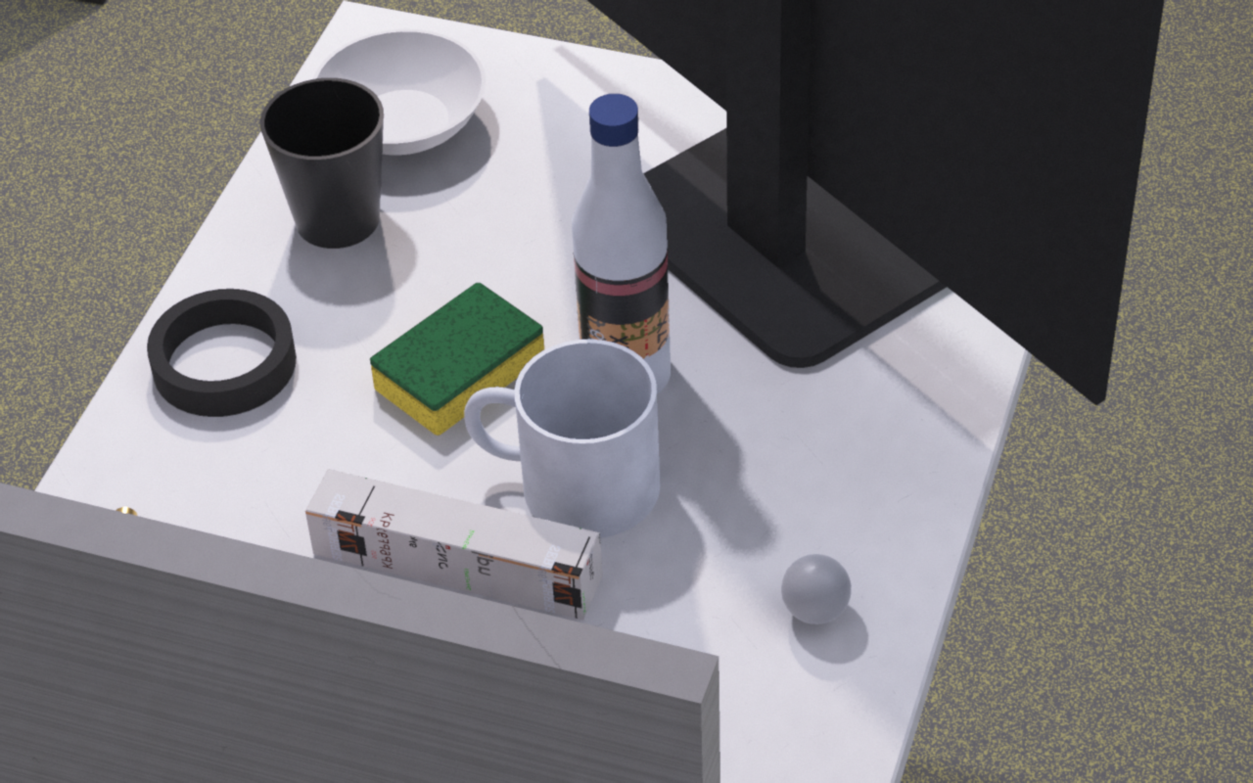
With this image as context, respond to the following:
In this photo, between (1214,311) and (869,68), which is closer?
(869,68)

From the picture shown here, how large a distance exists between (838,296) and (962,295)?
12.7 cm

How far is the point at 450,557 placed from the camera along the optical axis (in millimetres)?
1611

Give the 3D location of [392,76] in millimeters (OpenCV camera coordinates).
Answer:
(-175, -235, 1957)

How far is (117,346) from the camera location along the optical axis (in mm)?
2713

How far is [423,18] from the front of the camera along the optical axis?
2.021 m

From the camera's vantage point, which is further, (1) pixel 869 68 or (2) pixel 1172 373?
(2) pixel 1172 373

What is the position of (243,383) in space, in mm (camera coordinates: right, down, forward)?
(-253, -5, 1729)

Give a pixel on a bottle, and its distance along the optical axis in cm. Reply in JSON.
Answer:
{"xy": [622, 243], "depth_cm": 163.3}

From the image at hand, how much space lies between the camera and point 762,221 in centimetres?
179.3

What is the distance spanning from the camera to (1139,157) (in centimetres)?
147.1

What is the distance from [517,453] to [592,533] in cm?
9.9

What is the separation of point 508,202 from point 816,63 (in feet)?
0.948

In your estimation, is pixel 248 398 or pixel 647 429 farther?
pixel 248 398

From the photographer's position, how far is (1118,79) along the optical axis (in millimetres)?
1442

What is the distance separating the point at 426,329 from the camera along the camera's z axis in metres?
1.748

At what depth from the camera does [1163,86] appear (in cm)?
293.8

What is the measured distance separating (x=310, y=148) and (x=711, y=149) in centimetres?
28.7
